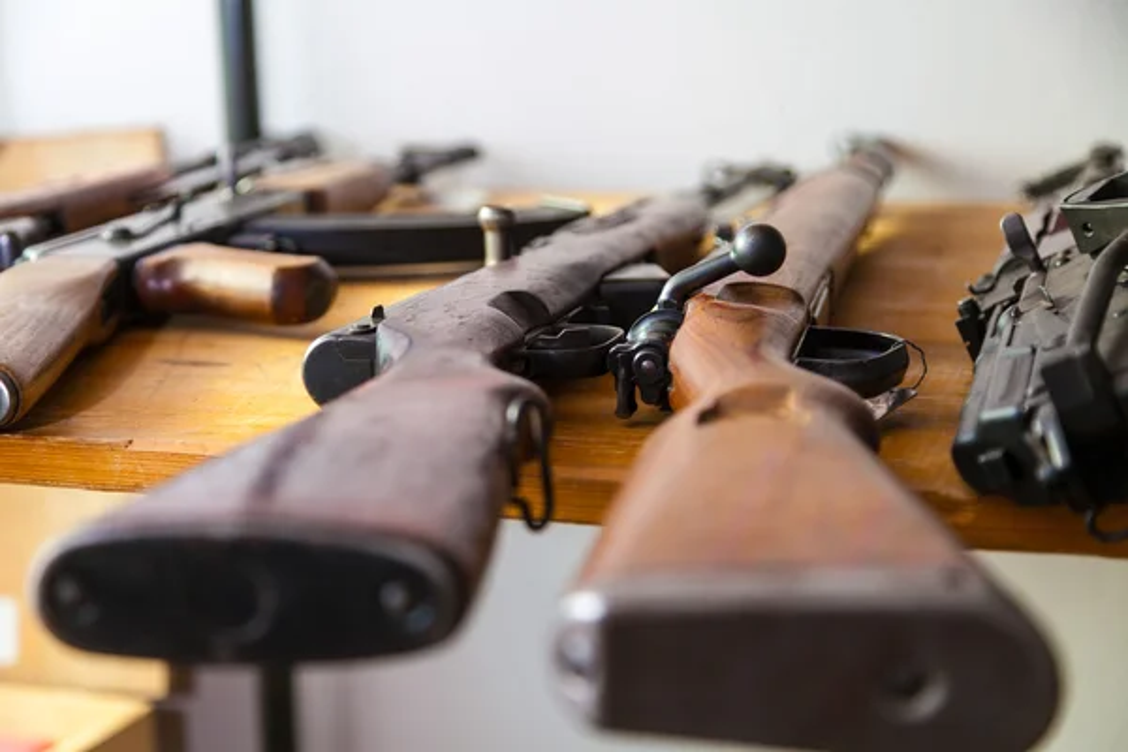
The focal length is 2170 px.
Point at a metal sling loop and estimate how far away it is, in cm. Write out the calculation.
Location: (540, 454)
Edge pixels: (523, 395), (540, 529)
Span in the image = sqrt((540 - 523)^2 + (529 - 395)^2) = 135 px
Actual span: about 4.8 cm
Depth = focal length * actual span / span in the image = 2170 * 4.8 / 135 = 77.2 cm
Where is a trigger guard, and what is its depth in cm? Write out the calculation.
Location: (854, 358)
Edge pixels: (799, 346), (907, 369)
Span in the image = sqrt((907 - 799)^2 + (369 - 346)^2) = 110 px
Actual span: about 4.4 cm
Depth = focal length * actual span / span in the image = 2170 * 4.4 / 110 = 86.8 cm
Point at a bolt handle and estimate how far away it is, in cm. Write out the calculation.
Location: (668, 314)
Edge pixels: (615, 414), (767, 224)
Span in the image = sqrt((767 - 615)^2 + (414 - 224)^2) = 243 px
Actual span: about 10.3 cm
Depth = focal length * actual span / span in the image = 2170 * 10.3 / 243 = 92.0 cm
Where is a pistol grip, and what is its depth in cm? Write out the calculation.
Location: (235, 284)
Edge pixels: (134, 277), (335, 290)
Span in the image = sqrt((335 - 134)^2 + (290 - 277)^2) = 201 px
Actual span: about 10.4 cm
Depth = focal length * actual span / span in the image = 2170 * 10.4 / 201 = 112.3 cm
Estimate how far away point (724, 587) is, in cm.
60.9
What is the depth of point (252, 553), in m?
0.65
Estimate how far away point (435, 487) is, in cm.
67.5
